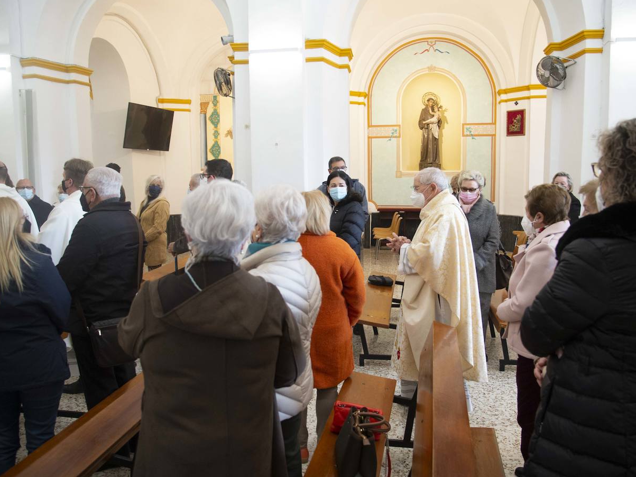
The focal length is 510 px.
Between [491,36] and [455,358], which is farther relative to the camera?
[491,36]

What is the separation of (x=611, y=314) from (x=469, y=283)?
6.11ft

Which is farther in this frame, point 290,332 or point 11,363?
point 11,363

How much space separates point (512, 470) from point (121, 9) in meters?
11.1

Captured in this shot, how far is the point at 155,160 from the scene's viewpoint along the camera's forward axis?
11712mm

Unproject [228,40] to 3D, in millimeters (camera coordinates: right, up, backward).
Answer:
(-1217, 2685, -6885)

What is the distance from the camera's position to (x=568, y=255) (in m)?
1.51

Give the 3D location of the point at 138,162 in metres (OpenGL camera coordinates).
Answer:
(-3.94, 1.68, -11.17)

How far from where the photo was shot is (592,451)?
58.7 inches

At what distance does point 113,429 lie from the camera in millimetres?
2301

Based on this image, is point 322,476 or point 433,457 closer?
point 433,457

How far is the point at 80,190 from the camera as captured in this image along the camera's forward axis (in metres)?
3.86

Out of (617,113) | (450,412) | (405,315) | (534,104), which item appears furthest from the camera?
(534,104)

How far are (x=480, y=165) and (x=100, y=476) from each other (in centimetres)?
1188

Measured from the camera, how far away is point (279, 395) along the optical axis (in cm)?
206

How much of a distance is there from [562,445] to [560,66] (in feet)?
20.2

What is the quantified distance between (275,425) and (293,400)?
1.12 ft

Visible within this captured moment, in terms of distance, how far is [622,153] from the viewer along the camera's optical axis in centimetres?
151

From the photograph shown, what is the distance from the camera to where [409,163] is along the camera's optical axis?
13.5 m

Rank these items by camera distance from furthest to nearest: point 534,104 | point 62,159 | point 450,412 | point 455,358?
point 534,104 → point 62,159 → point 455,358 → point 450,412

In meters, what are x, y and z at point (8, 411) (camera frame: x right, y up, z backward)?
(-1.53, -0.85, -2.53)

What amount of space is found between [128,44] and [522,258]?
1070 centimetres

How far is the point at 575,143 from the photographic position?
20.9ft
